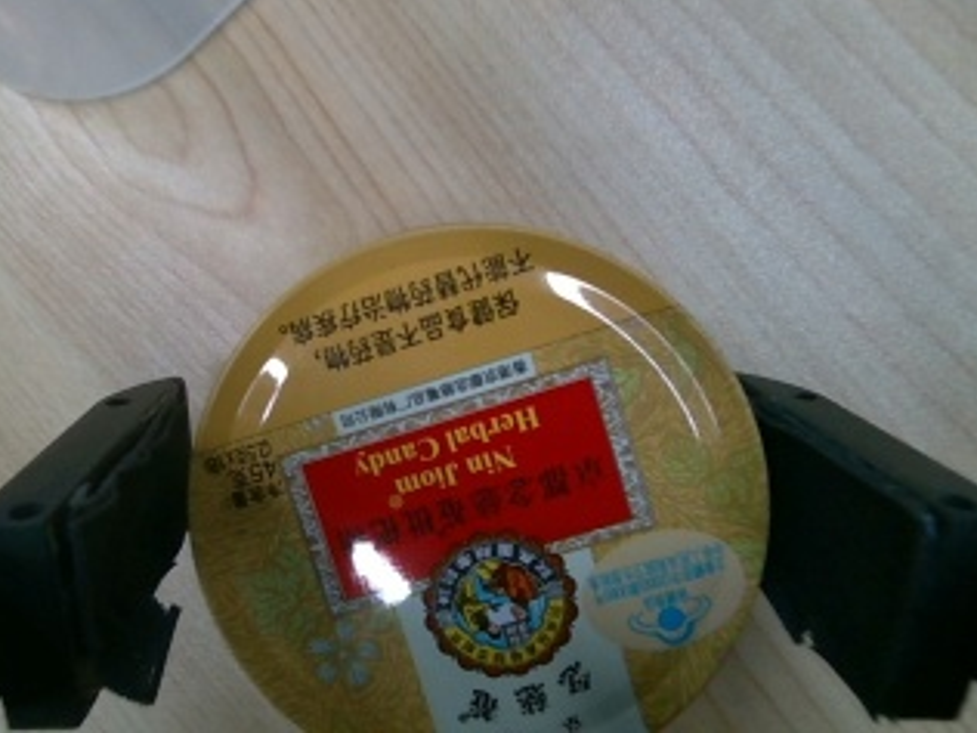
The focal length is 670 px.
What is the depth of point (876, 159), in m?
0.10
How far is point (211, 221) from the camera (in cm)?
10.4
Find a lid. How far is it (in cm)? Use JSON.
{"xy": [480, 493], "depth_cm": 7.1}
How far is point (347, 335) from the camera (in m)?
0.08
